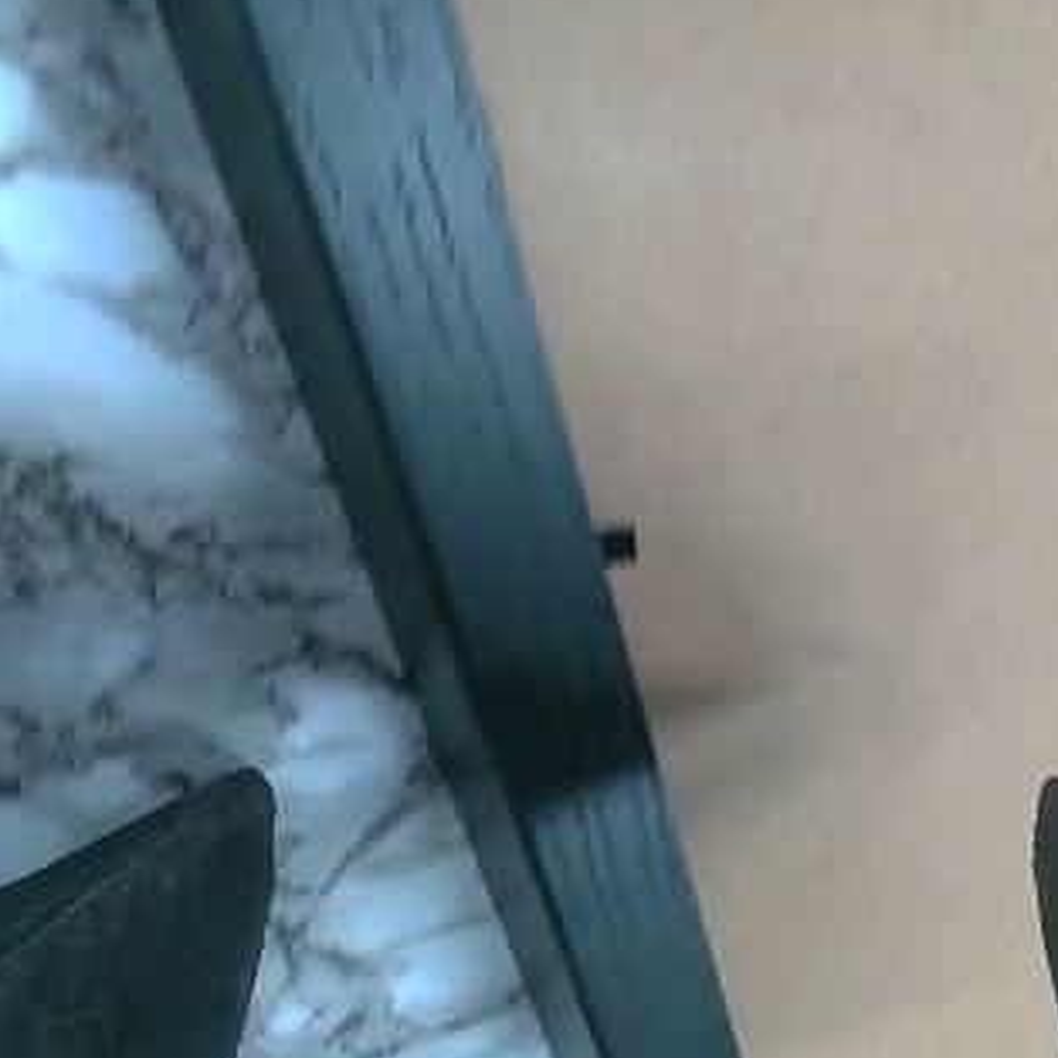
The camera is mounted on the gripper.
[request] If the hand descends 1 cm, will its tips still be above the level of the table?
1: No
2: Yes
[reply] 2
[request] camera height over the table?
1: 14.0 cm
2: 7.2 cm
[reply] 1
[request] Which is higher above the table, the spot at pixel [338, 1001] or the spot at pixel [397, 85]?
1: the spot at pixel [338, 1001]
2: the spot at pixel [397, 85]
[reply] 2
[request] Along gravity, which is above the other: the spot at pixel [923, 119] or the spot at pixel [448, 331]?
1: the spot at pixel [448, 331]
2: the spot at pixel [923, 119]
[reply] 1
